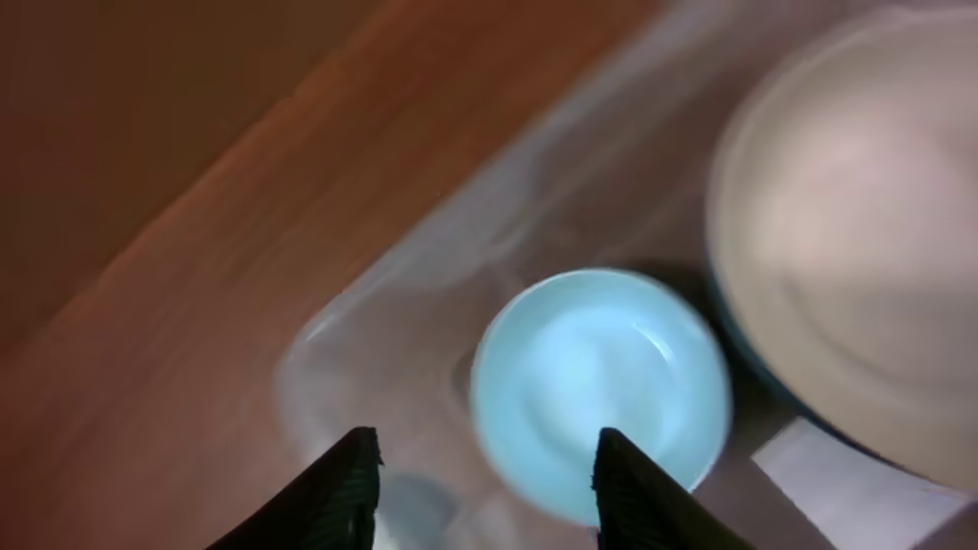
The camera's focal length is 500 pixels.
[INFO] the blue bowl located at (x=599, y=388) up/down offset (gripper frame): 101 millimeters down
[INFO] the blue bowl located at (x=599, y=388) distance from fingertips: 186 millimeters
